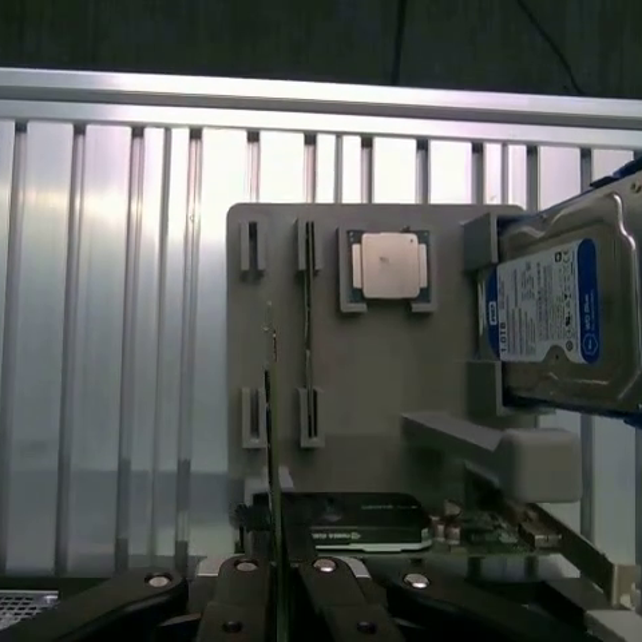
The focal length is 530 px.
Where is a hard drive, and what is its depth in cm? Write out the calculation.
Location: (566, 301)
Edge pixels: (571, 200), (572, 409)
Span in pixels = √((572 - 571)² + (409 - 200)²) = 209 px
Actual span ≈ 10.3 cm
Distance from the camera = focal length · actual span / span in pixels = 530 · 10.3 / 209 = 26.1 cm
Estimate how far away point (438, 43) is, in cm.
125.7
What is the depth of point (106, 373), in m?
0.352
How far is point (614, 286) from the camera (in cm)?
22.8
